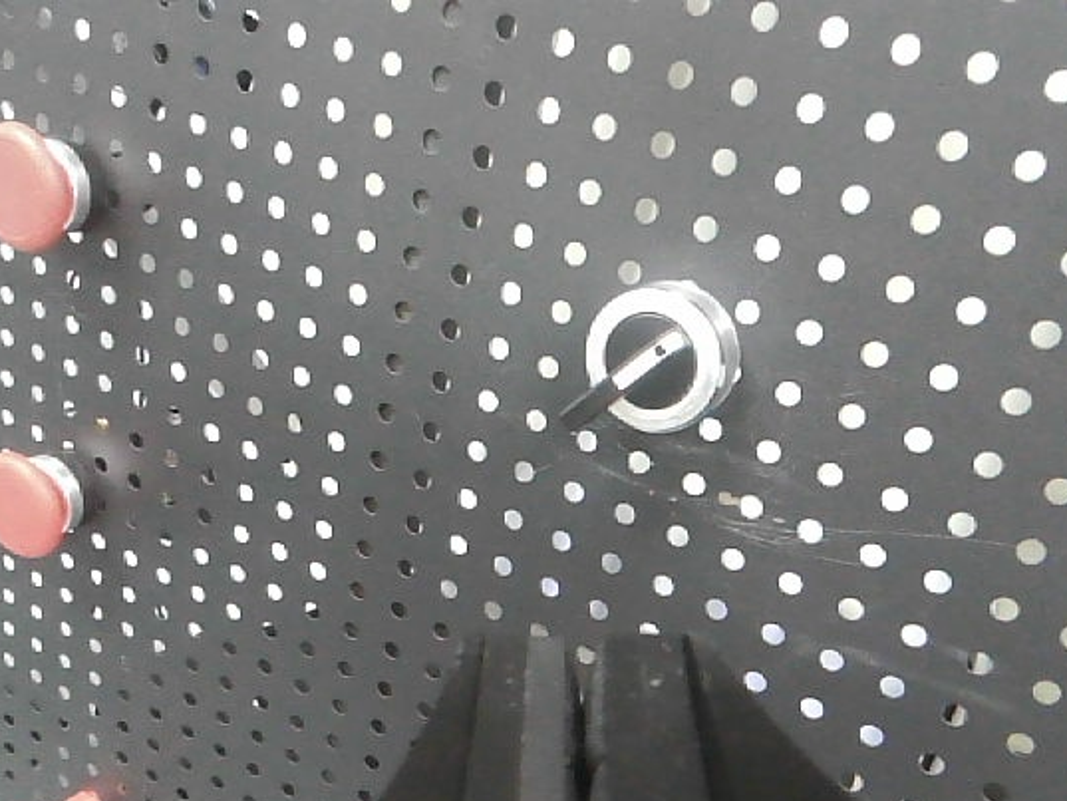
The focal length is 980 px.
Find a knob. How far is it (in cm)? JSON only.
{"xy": [26, 179], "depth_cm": 31.5}
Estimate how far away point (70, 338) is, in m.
0.357
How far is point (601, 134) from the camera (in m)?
0.255
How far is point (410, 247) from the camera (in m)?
0.289
